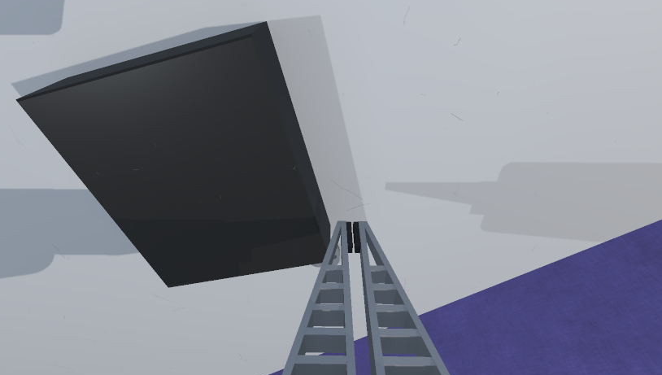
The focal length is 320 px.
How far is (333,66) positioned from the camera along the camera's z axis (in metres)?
0.134

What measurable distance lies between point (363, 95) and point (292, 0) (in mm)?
46

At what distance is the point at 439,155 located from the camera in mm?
158

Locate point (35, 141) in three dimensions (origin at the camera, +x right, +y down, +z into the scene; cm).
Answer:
(-14.2, -2.2, 15.3)

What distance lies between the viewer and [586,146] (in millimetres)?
155

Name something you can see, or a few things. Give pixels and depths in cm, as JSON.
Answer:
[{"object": "box", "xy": [193, 156], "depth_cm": 12.5}]

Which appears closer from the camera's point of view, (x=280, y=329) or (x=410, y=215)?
(x=410, y=215)

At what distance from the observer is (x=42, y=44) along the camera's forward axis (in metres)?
0.128

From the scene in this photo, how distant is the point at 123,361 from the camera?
26.9cm

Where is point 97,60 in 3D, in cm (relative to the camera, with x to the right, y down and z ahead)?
(-9.6, -5.3, 13.2)

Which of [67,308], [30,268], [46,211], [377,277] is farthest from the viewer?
[67,308]

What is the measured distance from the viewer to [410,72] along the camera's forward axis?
5.32 inches

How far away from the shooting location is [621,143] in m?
0.154

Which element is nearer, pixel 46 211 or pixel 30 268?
pixel 46 211

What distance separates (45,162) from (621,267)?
654 millimetres

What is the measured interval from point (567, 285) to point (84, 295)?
23.73 inches

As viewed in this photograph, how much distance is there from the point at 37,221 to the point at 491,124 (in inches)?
9.77

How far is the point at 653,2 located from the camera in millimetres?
121
